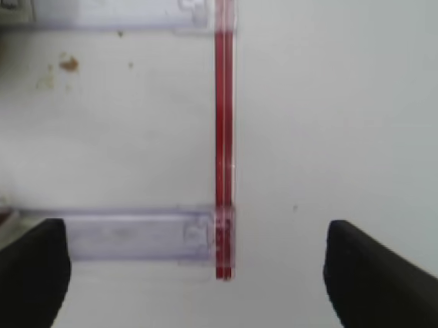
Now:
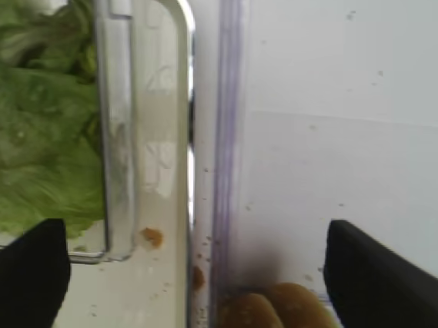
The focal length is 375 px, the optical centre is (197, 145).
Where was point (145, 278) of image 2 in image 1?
out of view
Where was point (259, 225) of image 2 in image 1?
out of view
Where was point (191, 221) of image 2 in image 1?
out of view
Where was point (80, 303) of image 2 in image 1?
out of view
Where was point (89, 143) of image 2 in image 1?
out of view
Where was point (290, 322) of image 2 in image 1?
out of view
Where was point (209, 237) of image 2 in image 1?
out of view
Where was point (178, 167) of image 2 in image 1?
out of view
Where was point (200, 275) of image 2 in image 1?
out of view
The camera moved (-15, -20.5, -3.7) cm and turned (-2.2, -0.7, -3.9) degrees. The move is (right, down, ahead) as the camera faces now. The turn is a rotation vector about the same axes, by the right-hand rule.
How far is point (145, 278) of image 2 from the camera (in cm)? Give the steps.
Same point in image 1: out of view, so can't triangulate
Depth by eye ~ 24.4 cm
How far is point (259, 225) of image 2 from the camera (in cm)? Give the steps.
Same point in image 1: out of view, so can't triangulate
Depth by eye ~ 23.2 cm
